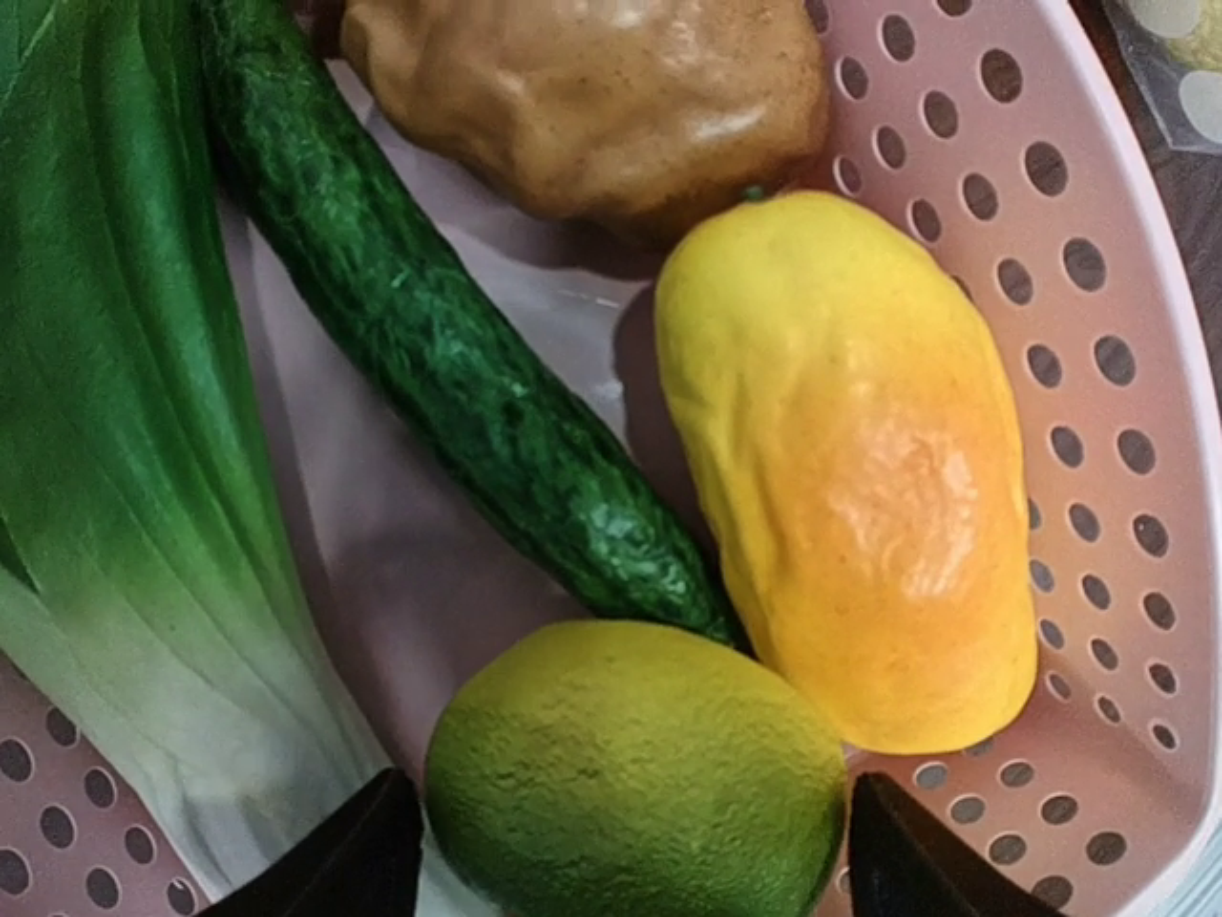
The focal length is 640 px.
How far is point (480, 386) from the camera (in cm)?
10.4
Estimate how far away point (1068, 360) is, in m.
0.083
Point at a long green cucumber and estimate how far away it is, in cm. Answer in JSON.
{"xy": [548, 476], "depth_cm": 10.7}
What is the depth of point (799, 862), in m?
0.079
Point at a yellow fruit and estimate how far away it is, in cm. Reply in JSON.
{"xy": [837, 390], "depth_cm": 8.3}
